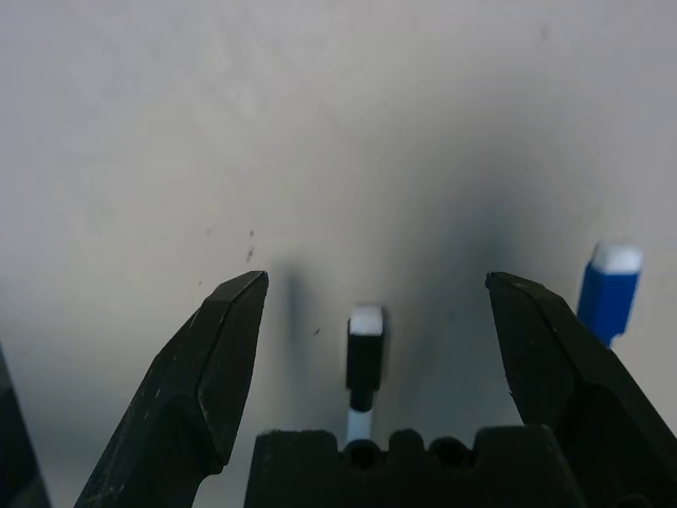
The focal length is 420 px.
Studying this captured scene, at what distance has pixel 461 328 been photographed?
0.492 feet

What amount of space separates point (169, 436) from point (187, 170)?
0.087 meters

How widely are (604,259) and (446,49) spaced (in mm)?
87

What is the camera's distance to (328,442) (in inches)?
2.43

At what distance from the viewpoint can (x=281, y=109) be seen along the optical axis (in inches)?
4.99

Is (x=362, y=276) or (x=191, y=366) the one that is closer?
(x=191, y=366)

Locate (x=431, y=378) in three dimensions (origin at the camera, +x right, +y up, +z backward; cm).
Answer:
(3.6, -4.7, -15.7)

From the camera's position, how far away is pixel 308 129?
128 millimetres

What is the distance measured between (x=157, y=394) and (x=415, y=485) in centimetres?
4.6

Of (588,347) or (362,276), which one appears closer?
(588,347)

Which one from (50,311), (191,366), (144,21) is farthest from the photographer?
(50,311)

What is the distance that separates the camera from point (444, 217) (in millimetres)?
137

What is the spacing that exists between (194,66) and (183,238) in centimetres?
5.4

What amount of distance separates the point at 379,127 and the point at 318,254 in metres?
0.045

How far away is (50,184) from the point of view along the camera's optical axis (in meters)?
0.134

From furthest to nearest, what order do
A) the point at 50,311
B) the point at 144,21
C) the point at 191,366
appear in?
the point at 50,311, the point at 144,21, the point at 191,366

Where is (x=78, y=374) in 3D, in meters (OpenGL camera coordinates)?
(-0.098, -0.047, -0.158)

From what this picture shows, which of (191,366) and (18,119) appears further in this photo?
(18,119)

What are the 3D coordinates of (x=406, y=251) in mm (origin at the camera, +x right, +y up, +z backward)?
(24, 0, -141)

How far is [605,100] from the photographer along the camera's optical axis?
0.409 feet

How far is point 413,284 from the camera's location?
0.145 m

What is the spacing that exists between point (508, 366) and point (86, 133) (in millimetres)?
142

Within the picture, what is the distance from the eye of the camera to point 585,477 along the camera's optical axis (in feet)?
0.253
